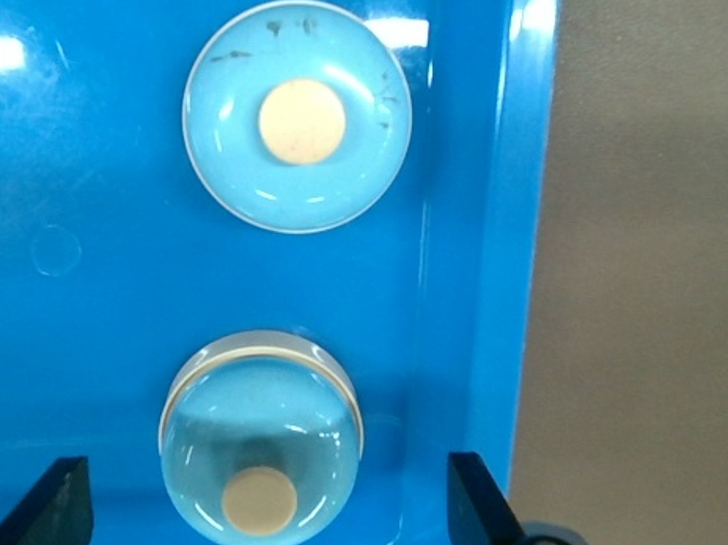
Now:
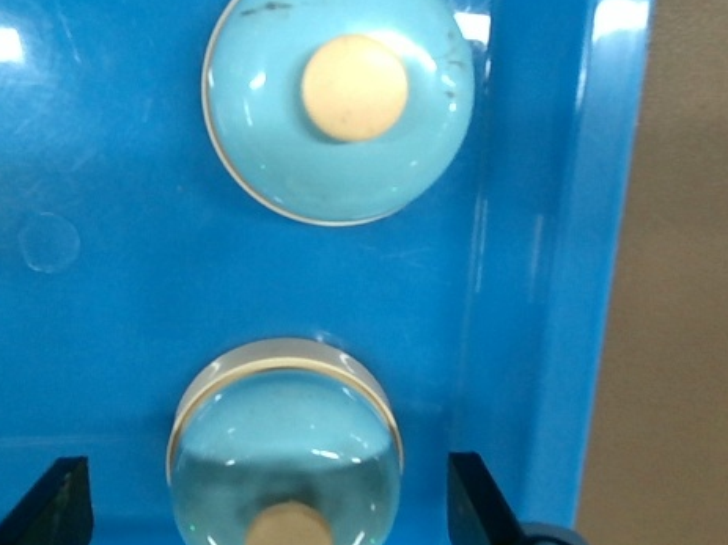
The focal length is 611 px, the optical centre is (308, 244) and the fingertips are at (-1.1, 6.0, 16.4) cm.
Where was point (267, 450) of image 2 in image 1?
[242, 424]
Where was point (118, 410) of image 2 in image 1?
[117, 395]
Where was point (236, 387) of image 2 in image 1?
[217, 371]
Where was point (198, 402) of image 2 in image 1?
[186, 385]
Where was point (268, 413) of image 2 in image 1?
[243, 393]
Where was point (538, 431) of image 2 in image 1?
[474, 407]
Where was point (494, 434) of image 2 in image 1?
[442, 410]
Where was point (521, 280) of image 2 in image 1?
[459, 276]
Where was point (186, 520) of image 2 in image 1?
[174, 484]
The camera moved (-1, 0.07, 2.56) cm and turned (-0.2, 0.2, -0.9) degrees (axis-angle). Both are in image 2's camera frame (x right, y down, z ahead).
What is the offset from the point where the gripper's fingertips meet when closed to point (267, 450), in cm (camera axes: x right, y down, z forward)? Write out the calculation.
In image 1: (242, 424)
Lens distortion: small
Without the rotation = (242, 424) rotated by (0.2, -0.2, 0.9) degrees = (237, 421)
Shift in x = 237 - 267 = -30 px
Pixels from centre = 237 - 308 = -71 px
Depth = (focal length * move right - pixels from centre * move ahead) / shift = (611 * (-1) - (-71) * 2.56) / (-30) = (-611 - (-181.76)) / (-30) = -429.24 / (-30) = 14.3 cm
Right of the camera = (x - centre x) * depth / focal length = (267 - 308) * 14.3 / 611 = -1.0 cm
Down from the camera = (y - centre y) * depth / focal length = (450 - 244) * 14.3 / 611 = 4.8 cm
From the fingertips = (right, down, depth) - fingertips = (-1.0, 4.8, 14.3) - (-1.1, 6.0, 16.4) = (0.1, -1.2, -2.1) cm
Between the fingers? maybe
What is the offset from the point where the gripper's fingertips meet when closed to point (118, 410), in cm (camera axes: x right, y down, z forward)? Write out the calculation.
In image 1: (117, 395)
Lens distortion: small
Without the rotation = (117, 395) rotated by (0.2, -0.2, 0.9) degrees = (112, 390)
Shift in y = 390 - 410 = -20 px
Pixels from centre = 390 - 244 = 146 px
Depth = (focal length * move down - pixels from centre * move ahead) / shift = (611 * 0.07 - 146 * 2.56) / (-20) = (42.77 - 373.76) / (-20) = -330.99 / (-20) = 16.5 cm
Right of the camera = (x - centre x) * depth / focal length = (118 - 308) * 16.5 / 611 = -5.1 cm
Down from the camera = (y - centre y) * depth / focal length = (410 - 244) * 16.5 / 611 = 4.5 cm
From the fingertips = (right, down, depth) - fingertips = (-5.1, 4.5, 16.5) - (-1.1, 6.0, 16.4) = (-4.0, -1.5, 0.1) cm
Between the fingers? maybe
